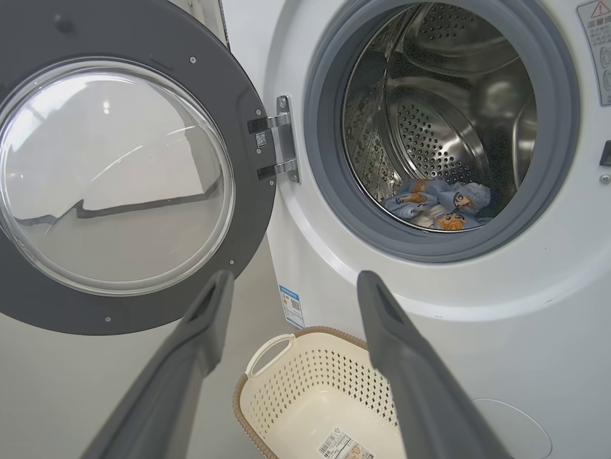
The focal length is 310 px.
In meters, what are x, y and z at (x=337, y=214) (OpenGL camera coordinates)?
(0.051, 0.023, -0.513)

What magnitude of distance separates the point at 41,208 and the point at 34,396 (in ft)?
1.825

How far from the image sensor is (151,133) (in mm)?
379

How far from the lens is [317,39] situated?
398mm

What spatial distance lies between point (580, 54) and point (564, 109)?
42mm

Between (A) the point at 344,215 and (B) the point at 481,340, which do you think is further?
(A) the point at 344,215

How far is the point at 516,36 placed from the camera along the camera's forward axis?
0.885 ft

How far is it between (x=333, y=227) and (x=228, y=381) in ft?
1.266

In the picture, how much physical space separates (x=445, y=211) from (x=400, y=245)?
0.138 m

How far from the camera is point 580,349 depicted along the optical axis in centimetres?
32.5

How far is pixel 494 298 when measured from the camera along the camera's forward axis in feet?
1.262

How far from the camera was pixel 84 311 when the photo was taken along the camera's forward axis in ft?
1.319

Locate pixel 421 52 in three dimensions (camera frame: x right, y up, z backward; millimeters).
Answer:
(223, 340, -608)

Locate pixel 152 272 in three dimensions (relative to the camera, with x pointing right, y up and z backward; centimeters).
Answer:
(-22.3, -6.3, -43.9)

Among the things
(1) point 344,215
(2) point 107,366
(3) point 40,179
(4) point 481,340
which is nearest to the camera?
(3) point 40,179

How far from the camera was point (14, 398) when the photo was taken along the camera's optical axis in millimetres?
608

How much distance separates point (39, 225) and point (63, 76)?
175mm

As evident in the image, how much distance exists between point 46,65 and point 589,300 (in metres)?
0.598

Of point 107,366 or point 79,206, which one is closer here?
point 79,206

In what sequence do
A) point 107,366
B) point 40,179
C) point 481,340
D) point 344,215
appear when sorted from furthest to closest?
1. point 107,366
2. point 344,215
3. point 481,340
4. point 40,179

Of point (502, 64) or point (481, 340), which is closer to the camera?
point (481, 340)

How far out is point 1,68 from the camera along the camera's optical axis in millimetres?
287

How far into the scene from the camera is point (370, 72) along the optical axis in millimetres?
603
